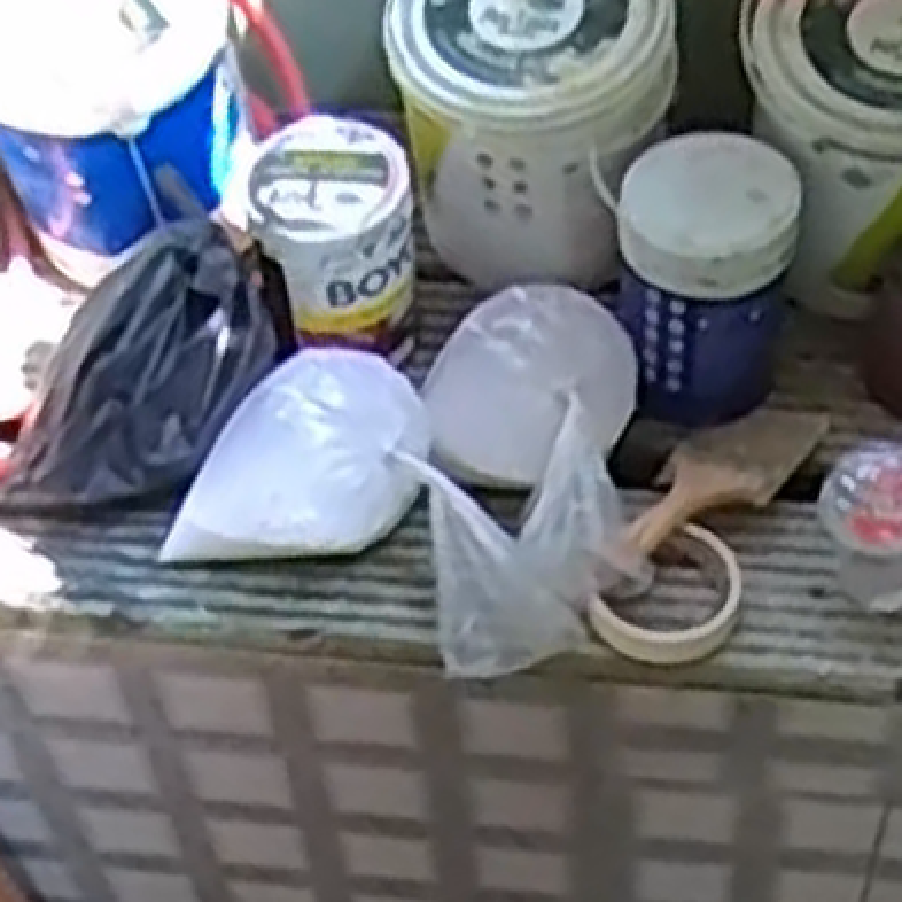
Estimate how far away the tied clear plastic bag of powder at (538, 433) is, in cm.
109.5
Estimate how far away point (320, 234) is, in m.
1.115
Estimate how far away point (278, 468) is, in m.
1.067
